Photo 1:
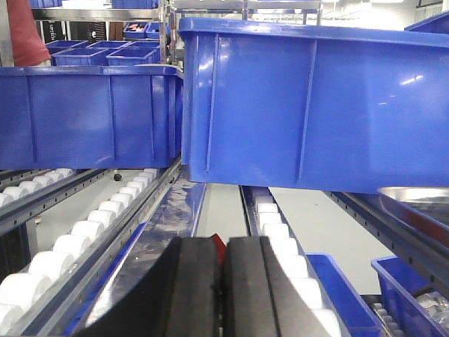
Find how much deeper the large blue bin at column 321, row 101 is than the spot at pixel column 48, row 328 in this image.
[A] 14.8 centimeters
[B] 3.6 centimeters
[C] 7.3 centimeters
[A]
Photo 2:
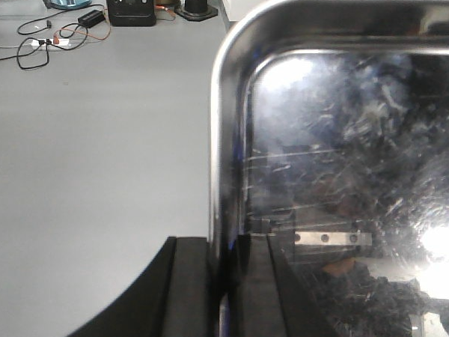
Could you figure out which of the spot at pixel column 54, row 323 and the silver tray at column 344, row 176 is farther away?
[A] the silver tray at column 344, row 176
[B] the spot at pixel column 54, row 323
[B]
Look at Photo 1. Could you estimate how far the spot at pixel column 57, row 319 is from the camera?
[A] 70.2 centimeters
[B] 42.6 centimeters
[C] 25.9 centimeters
[C]
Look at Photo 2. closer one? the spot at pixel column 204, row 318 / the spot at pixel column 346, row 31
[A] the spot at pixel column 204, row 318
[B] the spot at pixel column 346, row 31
[A]
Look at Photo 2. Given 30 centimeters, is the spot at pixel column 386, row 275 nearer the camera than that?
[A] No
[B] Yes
[B]
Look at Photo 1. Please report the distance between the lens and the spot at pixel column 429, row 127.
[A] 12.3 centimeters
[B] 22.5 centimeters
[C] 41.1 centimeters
[C]
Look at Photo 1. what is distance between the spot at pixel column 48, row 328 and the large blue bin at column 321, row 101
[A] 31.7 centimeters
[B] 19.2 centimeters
[A]
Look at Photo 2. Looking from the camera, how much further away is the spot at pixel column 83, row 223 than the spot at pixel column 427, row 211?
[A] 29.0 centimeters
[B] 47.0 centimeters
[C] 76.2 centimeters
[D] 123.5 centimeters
[D]
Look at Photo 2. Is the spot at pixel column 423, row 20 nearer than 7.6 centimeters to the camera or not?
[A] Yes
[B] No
[B]
